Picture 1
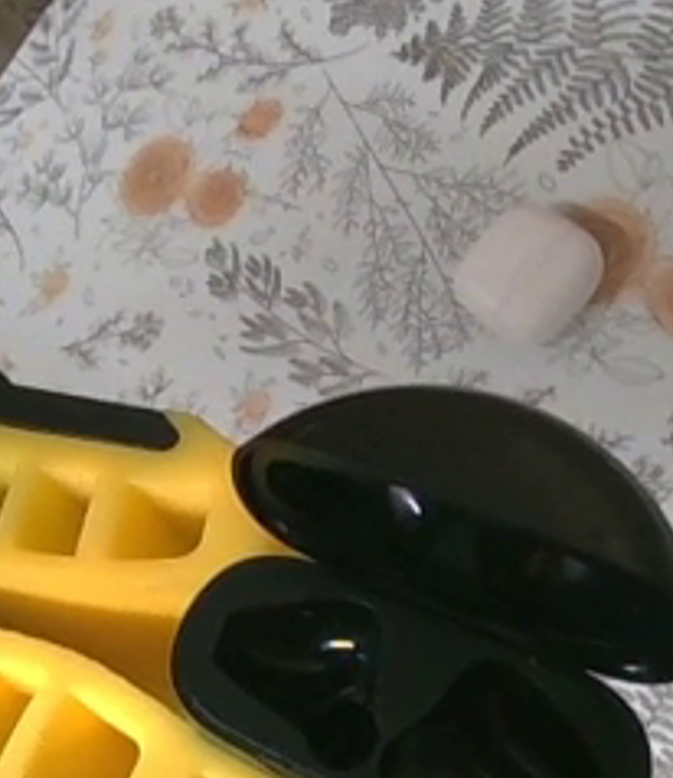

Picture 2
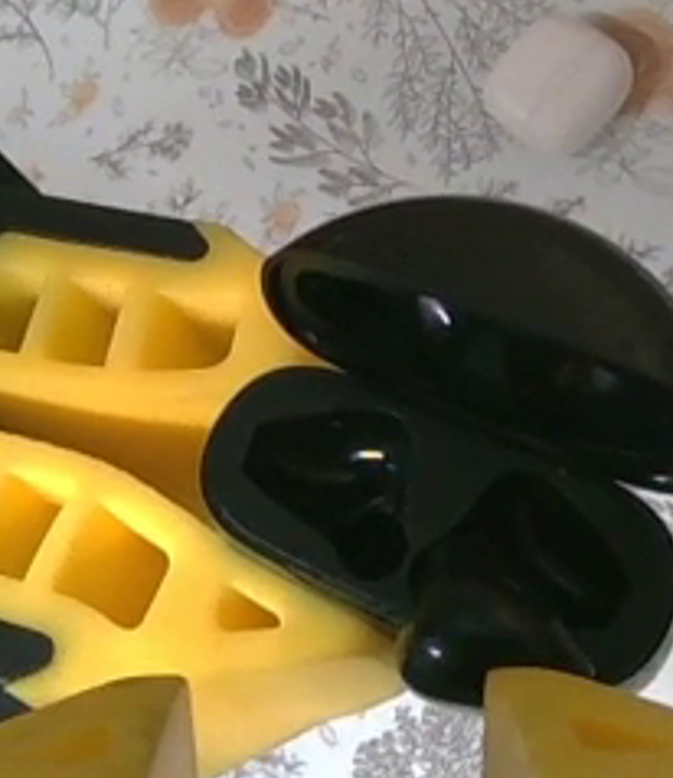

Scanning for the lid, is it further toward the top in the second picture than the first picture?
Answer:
Yes.
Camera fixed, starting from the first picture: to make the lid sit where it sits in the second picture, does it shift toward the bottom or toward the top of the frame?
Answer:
Toward the top.
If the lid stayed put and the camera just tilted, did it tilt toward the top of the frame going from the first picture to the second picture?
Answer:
No.
